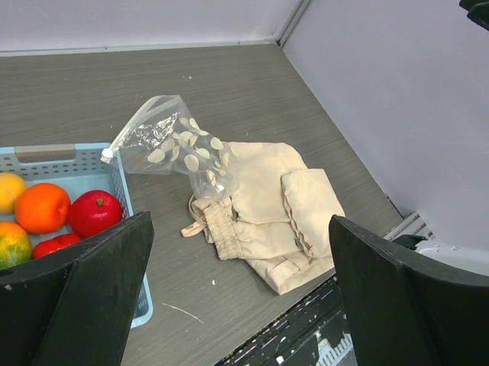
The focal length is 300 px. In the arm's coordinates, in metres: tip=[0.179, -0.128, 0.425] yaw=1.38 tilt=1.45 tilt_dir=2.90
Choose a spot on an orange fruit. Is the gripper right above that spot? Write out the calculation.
Orange fruit: at (41, 207)
Spot straight below the gripper: (148, 313)
Error right in the picture: about -0.172 m
Error up in the picture: about 0.133 m
Picture right, in the arm's axes = (cos(yaw), sin(yaw)) = (cos(1.38), sin(1.38)) = (0.190, 0.982)
Picture up, in the arm's axes = (-sin(yaw), cos(yaw)) = (-0.982, 0.190)
Move = error right * picture right + error up * picture up = -0.172 * (0.190, 0.982) + 0.133 * (-0.982, 0.190) = (-0.163, -0.144) m
New position = tip + move = (0.179, -0.128) + (-0.163, -0.144) = (0.016, -0.272) m
Distance to move = sqrt((-0.163)^2 + (-0.144)^2) = 0.217 m
Lined up (within 0.02 m)? 0.217 >= 0.02, so no
